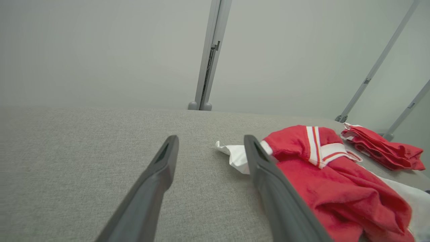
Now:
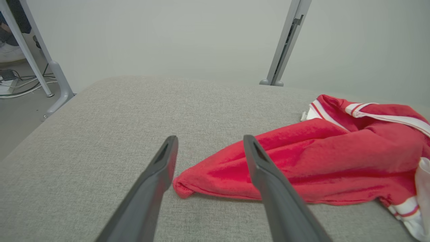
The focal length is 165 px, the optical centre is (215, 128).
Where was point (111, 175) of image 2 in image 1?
out of view
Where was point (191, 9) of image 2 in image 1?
[98, 28]
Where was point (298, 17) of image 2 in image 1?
[215, 43]
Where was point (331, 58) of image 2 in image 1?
[249, 81]
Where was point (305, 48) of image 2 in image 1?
[226, 72]
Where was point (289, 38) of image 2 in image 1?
[210, 63]
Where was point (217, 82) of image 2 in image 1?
[121, 110]
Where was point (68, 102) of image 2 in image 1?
out of view
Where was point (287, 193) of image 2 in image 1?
on the gripper
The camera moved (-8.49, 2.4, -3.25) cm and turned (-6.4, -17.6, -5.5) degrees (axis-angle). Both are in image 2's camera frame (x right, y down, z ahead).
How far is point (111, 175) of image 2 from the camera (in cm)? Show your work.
In image 1: out of view, so can't triangulate
Depth ≈ 18.8 cm
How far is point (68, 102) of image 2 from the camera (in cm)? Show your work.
In image 1: out of view, so can't triangulate
Depth ≈ 31.7 cm
